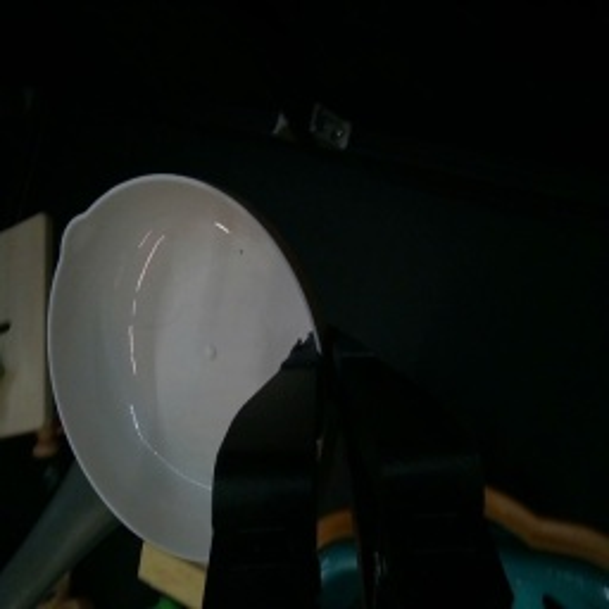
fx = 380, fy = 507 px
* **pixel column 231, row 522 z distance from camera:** 3 in.
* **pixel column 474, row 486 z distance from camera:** 3 in.
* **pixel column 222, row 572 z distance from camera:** 3 in.
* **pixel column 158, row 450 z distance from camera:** 7 in.
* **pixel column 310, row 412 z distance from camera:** 3 in.
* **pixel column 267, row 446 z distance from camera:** 3 in.
